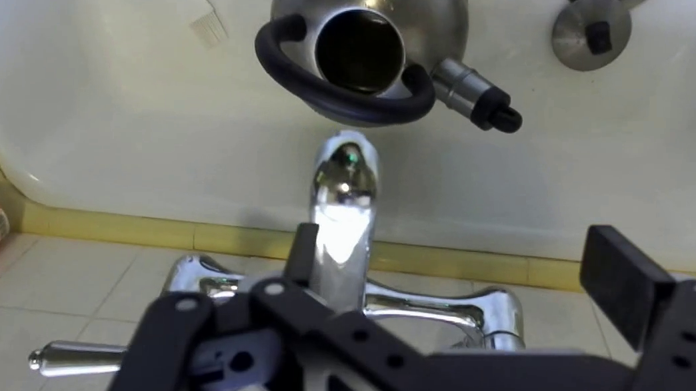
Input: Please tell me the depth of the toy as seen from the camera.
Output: toy not visible
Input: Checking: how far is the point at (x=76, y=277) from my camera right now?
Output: approx. 0.462 m
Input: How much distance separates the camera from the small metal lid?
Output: approx. 0.478 m
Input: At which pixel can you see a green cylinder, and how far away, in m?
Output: not visible
